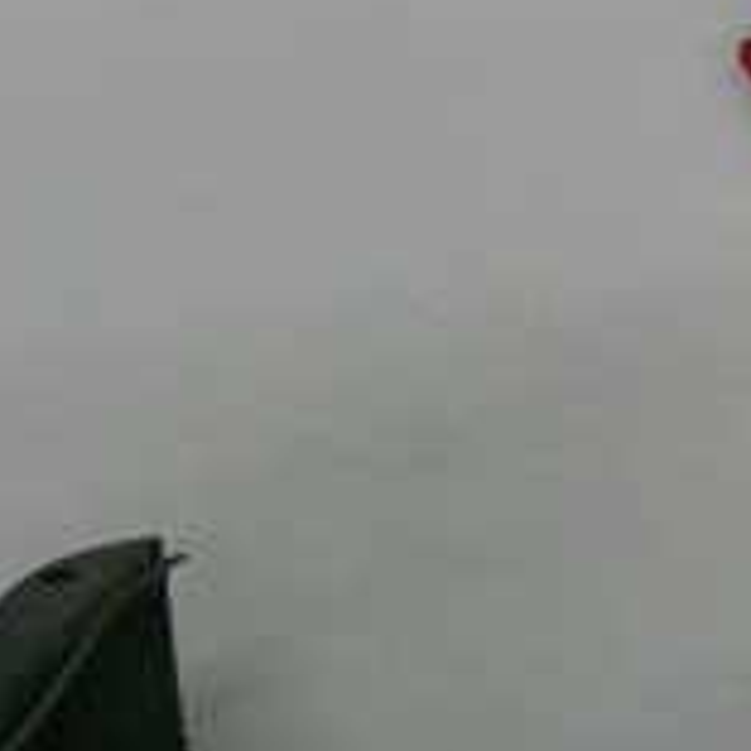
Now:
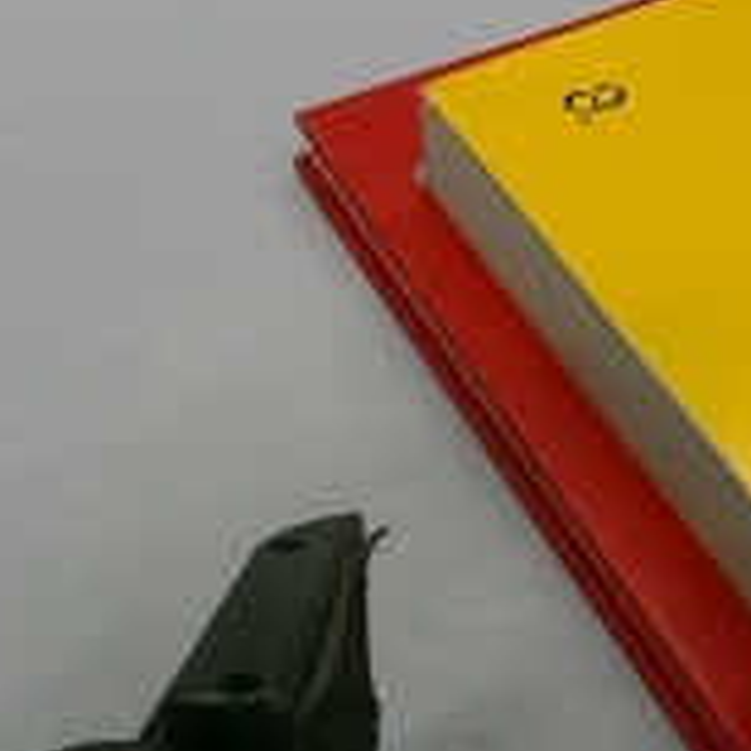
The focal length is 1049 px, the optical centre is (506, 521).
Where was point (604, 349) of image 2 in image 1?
out of view
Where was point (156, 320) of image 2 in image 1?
[585, 197]
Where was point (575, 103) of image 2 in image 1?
out of view
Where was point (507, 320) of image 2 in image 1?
out of view
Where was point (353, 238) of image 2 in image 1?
out of view
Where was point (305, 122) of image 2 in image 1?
out of view
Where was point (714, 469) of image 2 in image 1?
out of view
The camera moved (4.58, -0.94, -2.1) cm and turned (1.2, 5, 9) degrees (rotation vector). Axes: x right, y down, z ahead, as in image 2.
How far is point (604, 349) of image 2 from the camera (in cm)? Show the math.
Same point in image 1: out of view, so can't triangulate
Depth by eye ~ 12.7 cm
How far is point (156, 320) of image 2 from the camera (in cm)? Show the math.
Same point in image 1: (585, 197)
Lens distortion: small
Without the rotation = (585, 197) rotated by (-1.2, -5, -9) degrees = (444, 220)
Shift in x = 444 - 156 = 288 px
Pixels from centre = 444 - 506 = -62 px
Depth = (focal length * move right - pixels from centre * move ahead) / shift = (1049 * 4.58 - (-62) * (-2.1)) / 288 = (4804.42 - 130.2) / 288 = 4674.22 / 288 = 16.2 cm
